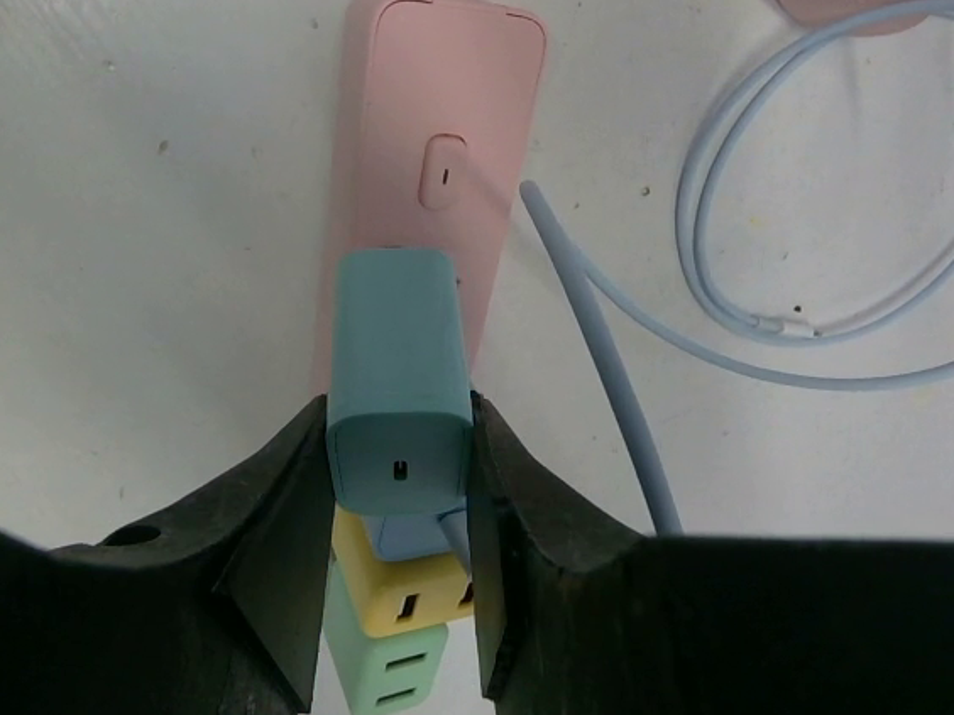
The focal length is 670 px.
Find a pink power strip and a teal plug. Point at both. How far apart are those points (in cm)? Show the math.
Pink power strip: pixel (440, 68), depth ~ 15.7 cm
Teal plug: pixel (400, 408), depth ~ 11.7 cm
Offset in the image plane ~ 7.6 cm
Depth offset = 15.7 - 11.7 = 4.0 cm
Straight-line distance = sqrt(offset in the image plane**2 + depth offset**2) = sqrt(7.6**2 + 4.0**2) = 8.6 cm
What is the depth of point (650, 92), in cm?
19.2
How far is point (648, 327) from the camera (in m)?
0.238
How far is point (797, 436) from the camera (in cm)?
28.7
